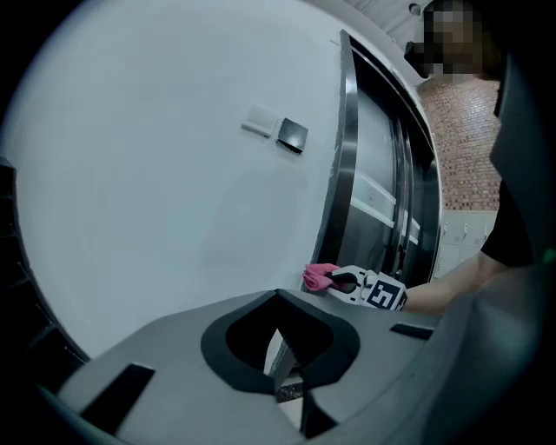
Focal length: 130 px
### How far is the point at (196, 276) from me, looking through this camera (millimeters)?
Around 286 millimeters.

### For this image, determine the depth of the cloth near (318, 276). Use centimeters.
Roughly 30.2 centimeters from the viewpoint.

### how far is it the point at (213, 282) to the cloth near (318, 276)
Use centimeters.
The distance is about 26.7 centimeters.

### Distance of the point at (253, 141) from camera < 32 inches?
Yes

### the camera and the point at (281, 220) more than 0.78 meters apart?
No

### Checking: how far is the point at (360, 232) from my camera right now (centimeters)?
Roughly 70.6 centimeters from the viewpoint.

